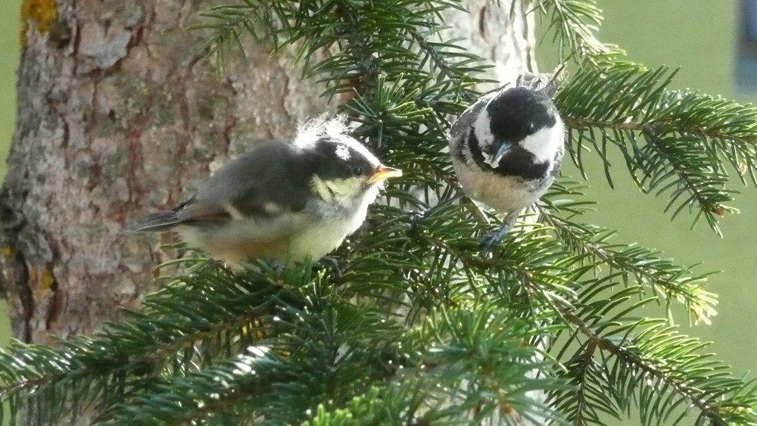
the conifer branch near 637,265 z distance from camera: 429 mm
